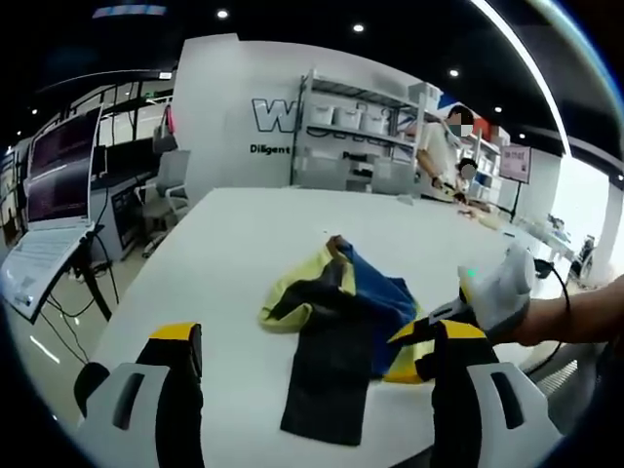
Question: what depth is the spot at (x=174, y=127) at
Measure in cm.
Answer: 177.2

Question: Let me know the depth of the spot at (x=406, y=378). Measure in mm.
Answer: 204

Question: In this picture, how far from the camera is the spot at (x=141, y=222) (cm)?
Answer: 166.6

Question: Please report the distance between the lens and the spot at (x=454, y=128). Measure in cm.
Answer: 127.8

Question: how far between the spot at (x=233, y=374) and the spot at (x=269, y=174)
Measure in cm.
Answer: 266.0

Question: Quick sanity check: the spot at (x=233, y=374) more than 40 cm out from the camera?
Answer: no

